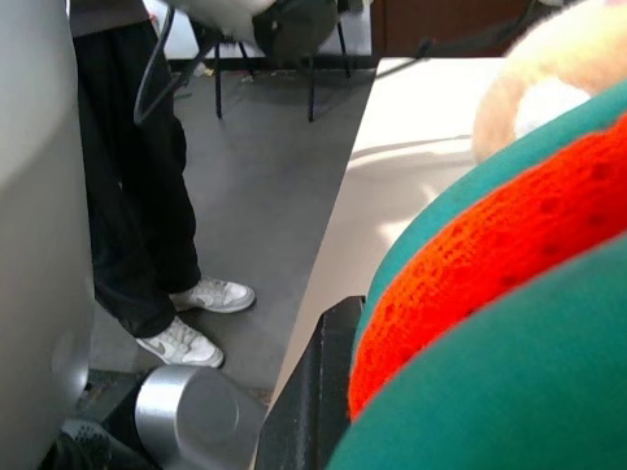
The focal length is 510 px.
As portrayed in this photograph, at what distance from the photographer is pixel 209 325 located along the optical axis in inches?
46.05

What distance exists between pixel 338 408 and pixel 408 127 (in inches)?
16.31

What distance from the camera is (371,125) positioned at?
0.46 meters

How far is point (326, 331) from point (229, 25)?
0.30m

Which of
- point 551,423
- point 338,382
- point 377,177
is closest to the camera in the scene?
point 551,423

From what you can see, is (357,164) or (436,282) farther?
(357,164)

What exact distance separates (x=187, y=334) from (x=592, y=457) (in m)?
1.07

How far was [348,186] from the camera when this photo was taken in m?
0.40

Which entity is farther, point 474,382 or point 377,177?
point 377,177

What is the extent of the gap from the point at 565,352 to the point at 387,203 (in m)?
0.33

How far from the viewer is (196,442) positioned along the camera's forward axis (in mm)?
336

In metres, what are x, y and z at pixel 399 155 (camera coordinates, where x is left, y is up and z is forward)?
(-0.071, 0.066, 0.422)

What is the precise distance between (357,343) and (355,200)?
0.32 metres

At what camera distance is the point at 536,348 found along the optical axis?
0.153ft

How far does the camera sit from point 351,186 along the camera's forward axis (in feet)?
1.30

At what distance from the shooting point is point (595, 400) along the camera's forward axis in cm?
4.3

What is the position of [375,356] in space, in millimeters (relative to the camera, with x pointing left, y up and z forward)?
(-8, -15, 60)

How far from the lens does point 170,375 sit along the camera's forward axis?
1.197ft

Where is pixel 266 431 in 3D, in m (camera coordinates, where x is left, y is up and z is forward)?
(0.007, -0.028, 0.071)

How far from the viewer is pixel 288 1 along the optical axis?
324mm

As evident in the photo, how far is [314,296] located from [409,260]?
27.2 centimetres

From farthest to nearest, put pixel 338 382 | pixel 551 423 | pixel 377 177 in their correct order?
pixel 377 177, pixel 338 382, pixel 551 423

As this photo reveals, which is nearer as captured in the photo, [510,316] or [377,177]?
[510,316]
